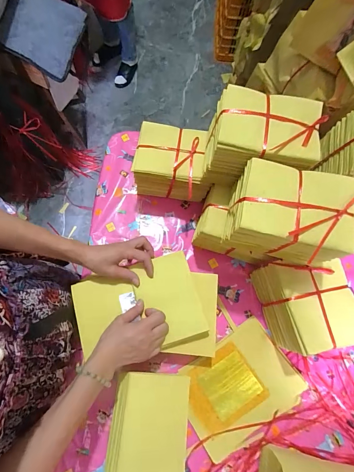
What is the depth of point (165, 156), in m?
0.551
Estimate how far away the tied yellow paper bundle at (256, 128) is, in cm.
47.6
